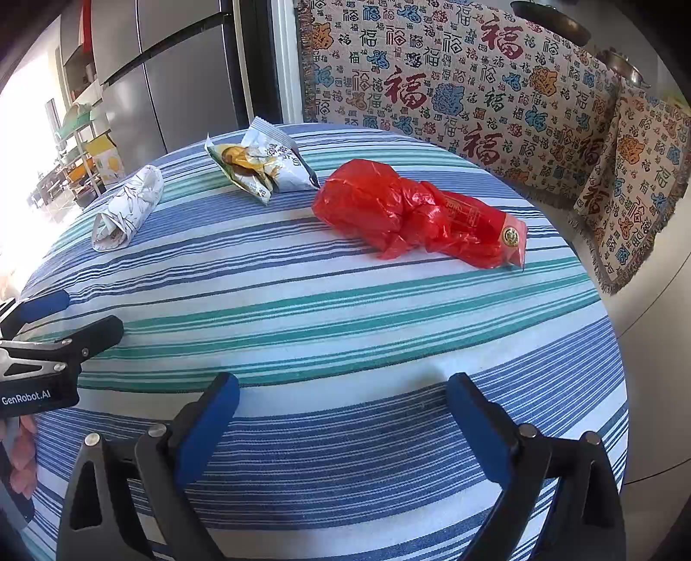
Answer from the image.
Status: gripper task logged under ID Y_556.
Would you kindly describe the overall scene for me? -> A round table with a striped covering holds a few crumpled items, while gripper fingers reach in from the bottom and left edges. Behind it are a patterned fabric with Chinese characters, some metal cookware and a large grey appliance. It looks like a home kitchen or dining area.
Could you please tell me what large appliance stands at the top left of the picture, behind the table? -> A grey refrigerator
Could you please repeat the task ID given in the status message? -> Y_556
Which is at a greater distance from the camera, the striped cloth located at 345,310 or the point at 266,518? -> striped cloth located at 345,310
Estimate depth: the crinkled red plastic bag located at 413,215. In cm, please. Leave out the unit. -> 13.6
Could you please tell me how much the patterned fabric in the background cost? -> I'm sorry, but the photo can't show what the fabric cost.
